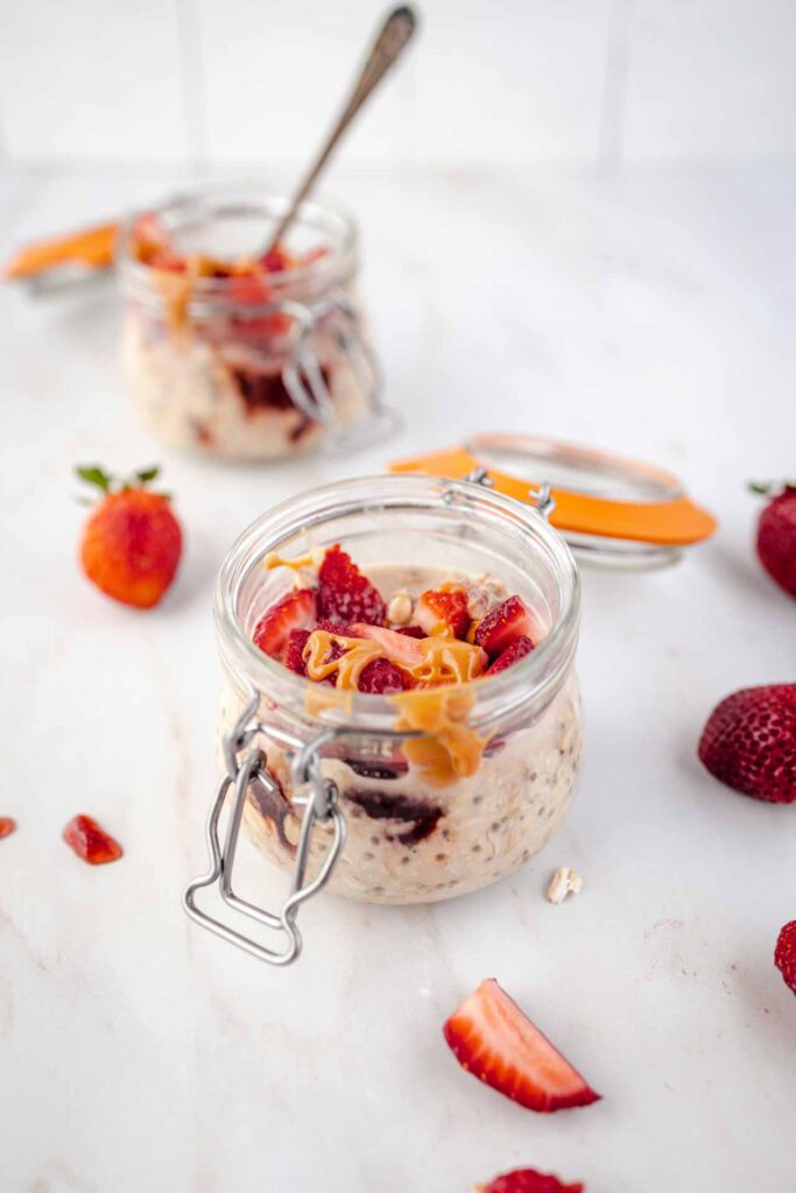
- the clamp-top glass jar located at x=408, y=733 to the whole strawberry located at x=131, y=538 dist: 17.3 cm
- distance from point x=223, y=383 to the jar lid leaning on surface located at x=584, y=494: 14.0 cm
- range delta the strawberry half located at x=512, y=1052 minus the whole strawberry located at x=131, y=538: -13.7 cm
